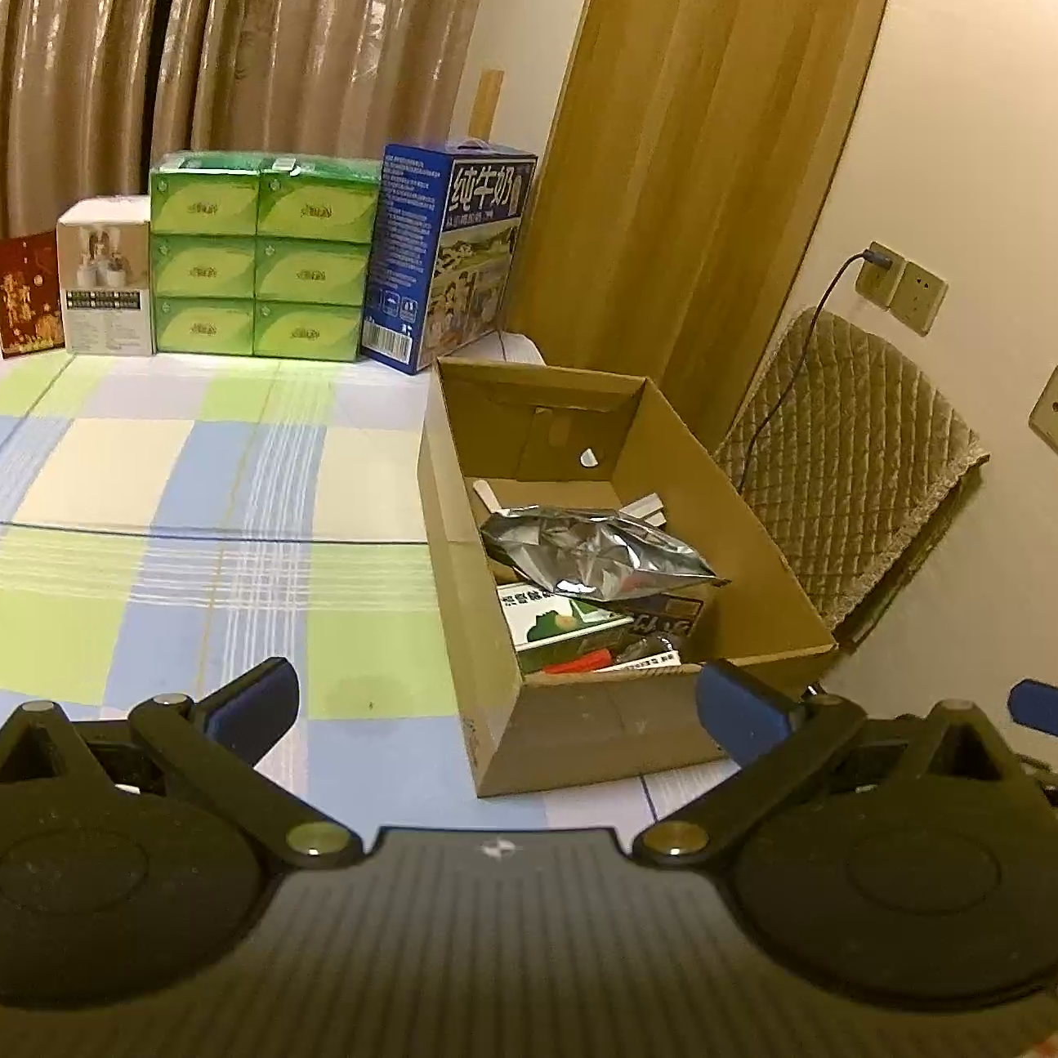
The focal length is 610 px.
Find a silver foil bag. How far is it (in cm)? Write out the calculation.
Position in the image: (592, 556)
Edges: (599, 603), (606, 511)
Size in the image = √((606 − 599)² + (603 − 511)²) = 92 px
True size ≈ 6.4 cm
Distance from the camera = focal length × true size ÷ size in the image = 610 × 6.4 ÷ 92 = 42.4 cm
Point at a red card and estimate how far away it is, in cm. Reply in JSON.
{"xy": [24, 295], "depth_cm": 54.8}
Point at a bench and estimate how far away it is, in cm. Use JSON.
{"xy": [102, 520], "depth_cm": 45.2}
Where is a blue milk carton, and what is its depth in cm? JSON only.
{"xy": [449, 250], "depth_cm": 66.1}
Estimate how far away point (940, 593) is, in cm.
67.8
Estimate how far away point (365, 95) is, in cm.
120.8
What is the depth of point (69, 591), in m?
0.390
